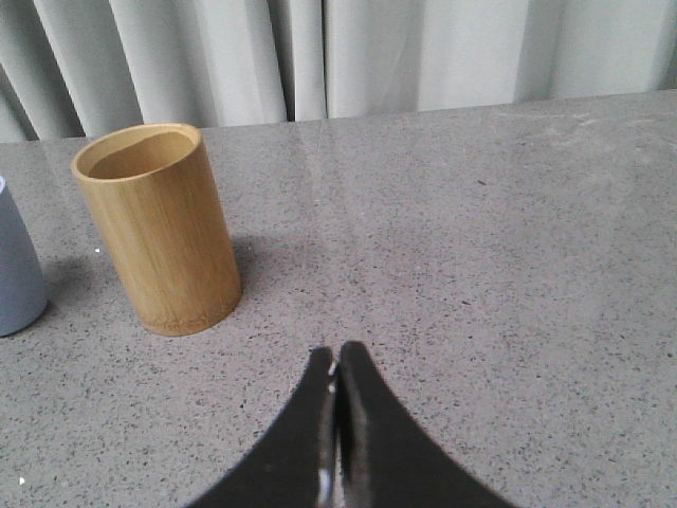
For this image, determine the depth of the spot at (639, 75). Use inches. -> 25.4 in or so.
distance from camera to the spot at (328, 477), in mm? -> Around 68 mm.
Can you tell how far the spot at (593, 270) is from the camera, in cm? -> About 39.2 cm.
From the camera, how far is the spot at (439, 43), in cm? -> Roughly 64.8 cm from the viewpoint.
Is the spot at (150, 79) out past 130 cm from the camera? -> No
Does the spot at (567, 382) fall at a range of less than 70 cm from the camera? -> Yes
